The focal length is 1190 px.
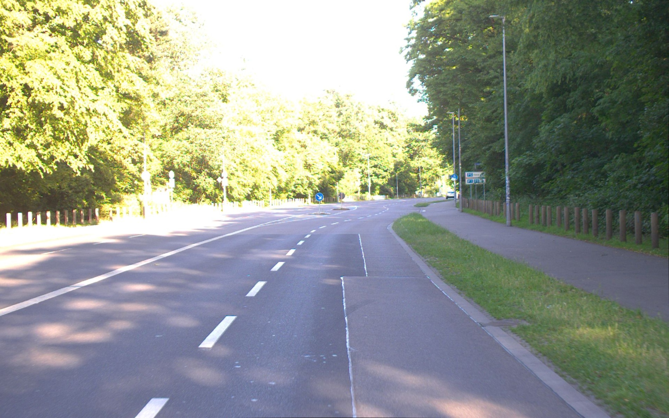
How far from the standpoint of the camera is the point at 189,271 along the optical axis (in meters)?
23.5

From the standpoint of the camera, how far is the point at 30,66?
48.7 meters

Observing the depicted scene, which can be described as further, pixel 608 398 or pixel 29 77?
pixel 29 77

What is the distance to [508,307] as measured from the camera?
1596 centimetres

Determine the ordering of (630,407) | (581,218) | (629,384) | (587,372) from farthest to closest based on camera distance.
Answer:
(581,218), (587,372), (629,384), (630,407)

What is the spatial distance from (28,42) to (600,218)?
23358 millimetres

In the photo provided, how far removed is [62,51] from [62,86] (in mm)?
4638

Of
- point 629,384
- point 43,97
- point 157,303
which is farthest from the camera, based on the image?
point 43,97

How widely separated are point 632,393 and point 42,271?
53.7ft

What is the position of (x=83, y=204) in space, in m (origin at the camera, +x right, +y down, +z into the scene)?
(-14.52, -0.02, 69.72)

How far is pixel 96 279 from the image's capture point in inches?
843

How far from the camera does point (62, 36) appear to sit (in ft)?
173

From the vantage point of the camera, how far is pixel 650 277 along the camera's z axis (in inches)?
819

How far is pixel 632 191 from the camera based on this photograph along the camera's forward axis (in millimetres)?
36385

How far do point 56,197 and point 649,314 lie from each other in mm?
58486

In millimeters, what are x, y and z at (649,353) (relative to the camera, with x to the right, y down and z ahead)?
(2858, 1333, 10760)

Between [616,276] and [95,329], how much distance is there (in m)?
10.7

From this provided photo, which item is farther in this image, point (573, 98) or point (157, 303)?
point (573, 98)

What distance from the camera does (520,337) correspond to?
1314 centimetres

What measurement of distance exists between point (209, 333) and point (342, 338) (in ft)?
5.05

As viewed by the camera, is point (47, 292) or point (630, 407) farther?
point (47, 292)

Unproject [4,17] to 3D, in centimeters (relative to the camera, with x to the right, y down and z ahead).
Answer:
(-1323, -748, 4811)

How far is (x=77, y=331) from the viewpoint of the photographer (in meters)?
13.4
